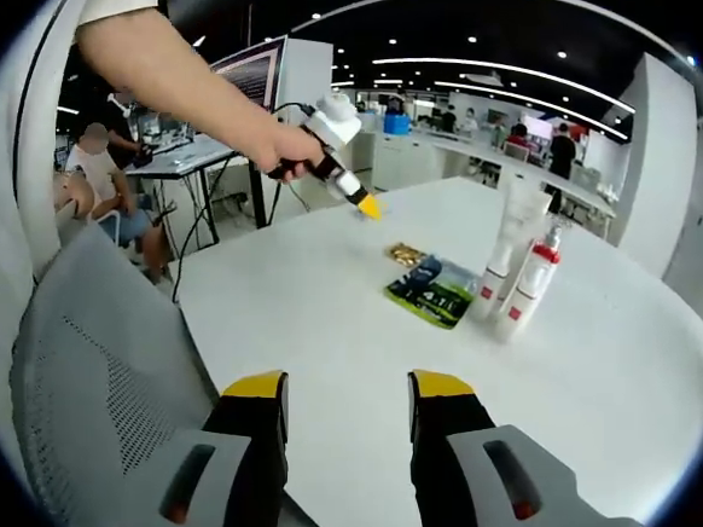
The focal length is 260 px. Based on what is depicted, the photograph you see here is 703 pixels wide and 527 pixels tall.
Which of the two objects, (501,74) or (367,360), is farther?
(501,74)

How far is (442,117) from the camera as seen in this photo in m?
4.529

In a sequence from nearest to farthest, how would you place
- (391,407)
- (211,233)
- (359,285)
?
(391,407)
(359,285)
(211,233)

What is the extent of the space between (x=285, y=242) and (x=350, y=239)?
0.406 feet

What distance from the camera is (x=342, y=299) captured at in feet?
1.126

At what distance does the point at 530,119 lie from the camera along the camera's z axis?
3.196 meters

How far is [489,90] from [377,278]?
246.46 inches

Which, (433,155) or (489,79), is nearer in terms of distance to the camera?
(433,155)

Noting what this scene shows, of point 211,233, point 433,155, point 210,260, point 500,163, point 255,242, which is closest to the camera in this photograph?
point 210,260

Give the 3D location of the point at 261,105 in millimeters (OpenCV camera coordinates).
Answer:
(-195, -344, 454)

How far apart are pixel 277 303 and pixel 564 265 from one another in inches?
24.31

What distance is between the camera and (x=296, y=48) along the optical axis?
3.097 meters

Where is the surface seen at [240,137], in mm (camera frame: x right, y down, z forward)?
(-129, -149, 254)

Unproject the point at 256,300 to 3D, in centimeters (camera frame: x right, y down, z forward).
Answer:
(-13.0, 5.1, 33.0)

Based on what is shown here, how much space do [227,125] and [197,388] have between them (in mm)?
290

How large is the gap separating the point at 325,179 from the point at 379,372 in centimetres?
26.0

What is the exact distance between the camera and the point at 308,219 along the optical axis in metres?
0.561

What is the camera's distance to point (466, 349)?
27.2cm

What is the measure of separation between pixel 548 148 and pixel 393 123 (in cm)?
303.1

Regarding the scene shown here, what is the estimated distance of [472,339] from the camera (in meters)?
0.285

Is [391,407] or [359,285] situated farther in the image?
[359,285]

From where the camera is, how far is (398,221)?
567 mm

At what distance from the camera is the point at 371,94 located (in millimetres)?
4647
